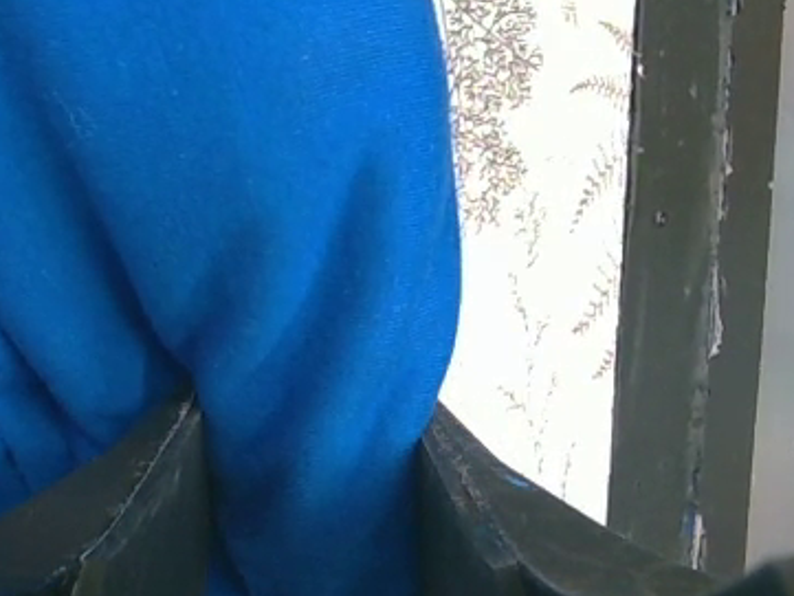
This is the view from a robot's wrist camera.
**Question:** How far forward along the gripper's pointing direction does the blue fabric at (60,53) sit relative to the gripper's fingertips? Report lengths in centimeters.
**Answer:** About 1.7 cm

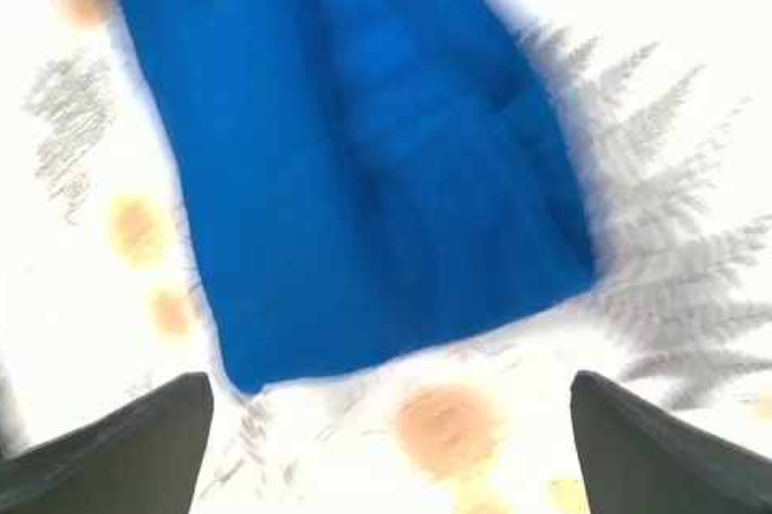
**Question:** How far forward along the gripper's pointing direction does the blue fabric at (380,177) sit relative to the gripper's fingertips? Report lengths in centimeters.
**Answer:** About 10.9 cm

